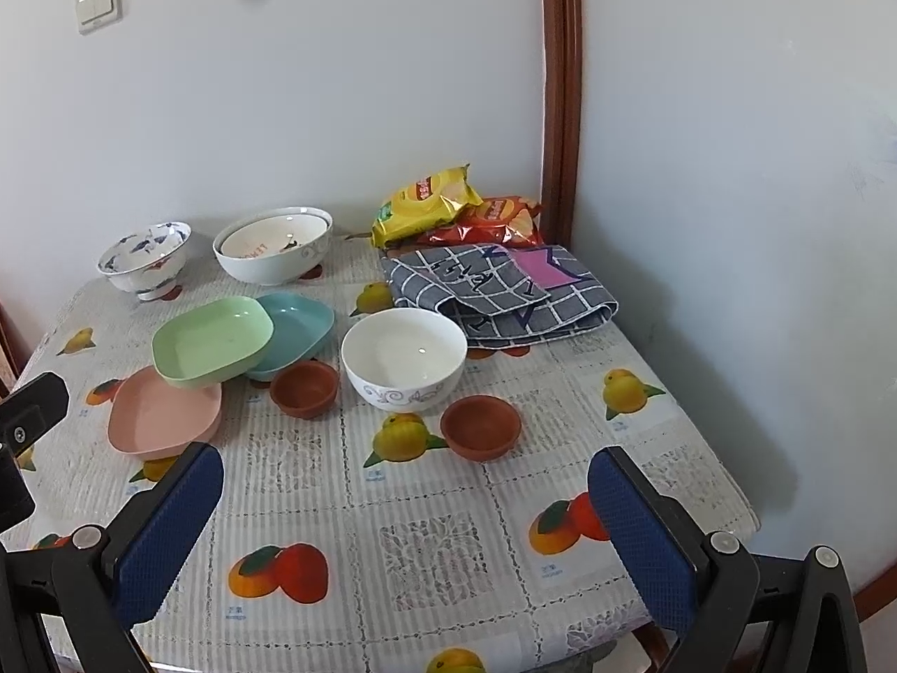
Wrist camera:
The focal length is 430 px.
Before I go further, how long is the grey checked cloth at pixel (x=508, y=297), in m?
0.269 meters or so.
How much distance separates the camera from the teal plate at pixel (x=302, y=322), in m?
Its depth is about 0.552 meters.
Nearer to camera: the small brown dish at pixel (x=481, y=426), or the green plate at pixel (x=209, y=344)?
Should be the small brown dish.
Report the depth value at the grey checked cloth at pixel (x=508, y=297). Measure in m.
Around 0.535 meters.
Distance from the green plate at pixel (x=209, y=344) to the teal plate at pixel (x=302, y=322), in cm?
I get 12.6 centimeters.
